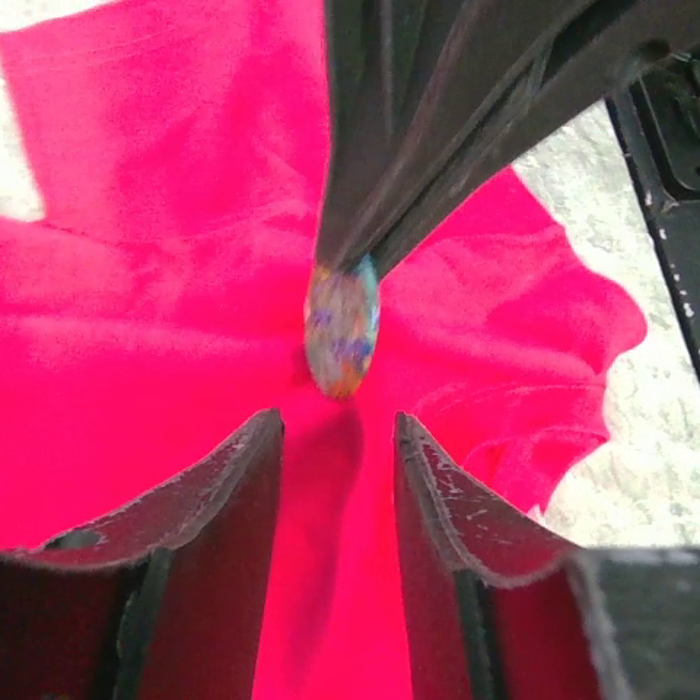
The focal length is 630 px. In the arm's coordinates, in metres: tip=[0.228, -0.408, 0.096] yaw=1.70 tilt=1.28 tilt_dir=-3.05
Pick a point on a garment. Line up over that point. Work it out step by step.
Garment: pixel (2, 365)
Going straight down, the gripper lands at: (315, 480)
Offset right in the image ≈ -0.102 m
Offset up in the image ≈ 0.030 m
Image right, in the arm's axes = (cos(yaw), sin(yaw)) = (cos(1.70), sin(1.70)) = (-0.129, 0.992)
Image up, in the arm's axes = (-sin(yaw), cos(yaw)) = (-0.992, -0.129)
Move = offset right × image right + offset up × image up = -0.102 × (-0.129, 0.992) + 0.030 × (-0.992, -0.129) = (-0.017, -0.105) m
Target = tip + move = (0.228, -0.408) + (-0.017, -0.105) = (0.211, -0.513) m
Length of the move = √((-0.017)² + (-0.105)²) = 0.106 m
Lined up before moving (within 0.02 m)? 0.106 ≥ 0.02, so no
